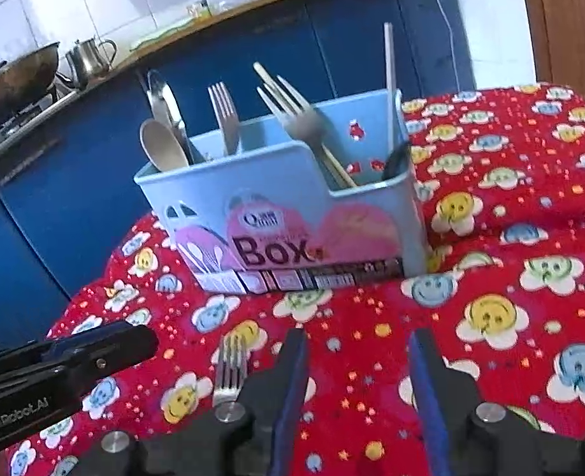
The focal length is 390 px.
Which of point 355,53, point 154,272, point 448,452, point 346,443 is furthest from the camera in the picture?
point 355,53

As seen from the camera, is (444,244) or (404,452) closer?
(404,452)

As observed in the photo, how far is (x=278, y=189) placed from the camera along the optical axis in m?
0.231

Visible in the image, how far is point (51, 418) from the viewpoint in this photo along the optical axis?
11.6cm

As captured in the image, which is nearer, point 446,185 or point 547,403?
point 547,403

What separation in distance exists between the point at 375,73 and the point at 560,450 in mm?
1213

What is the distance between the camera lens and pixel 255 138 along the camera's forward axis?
0.286 meters

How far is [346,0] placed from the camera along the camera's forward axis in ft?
3.194

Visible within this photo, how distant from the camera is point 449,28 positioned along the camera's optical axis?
4.157 ft

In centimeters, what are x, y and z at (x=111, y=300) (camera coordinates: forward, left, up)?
(37.2, 18.9, -6.3)

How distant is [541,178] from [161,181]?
289 mm

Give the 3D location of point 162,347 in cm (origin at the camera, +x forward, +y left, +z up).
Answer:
(28.5, 10.3, -8.3)

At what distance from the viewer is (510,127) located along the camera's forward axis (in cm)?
35.5

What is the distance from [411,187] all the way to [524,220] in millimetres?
103

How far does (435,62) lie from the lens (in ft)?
4.171

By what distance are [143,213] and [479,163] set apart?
0.712m

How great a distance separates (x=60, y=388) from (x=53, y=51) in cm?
96.9

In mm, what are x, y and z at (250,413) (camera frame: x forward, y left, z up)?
(81, 10, -39)

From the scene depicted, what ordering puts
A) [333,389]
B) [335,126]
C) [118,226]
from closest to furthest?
1. [333,389]
2. [335,126]
3. [118,226]

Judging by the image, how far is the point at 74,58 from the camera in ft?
3.139

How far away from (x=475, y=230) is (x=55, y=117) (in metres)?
0.758

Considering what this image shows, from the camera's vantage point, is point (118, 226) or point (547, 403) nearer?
point (547, 403)

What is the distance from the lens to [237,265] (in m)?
0.284
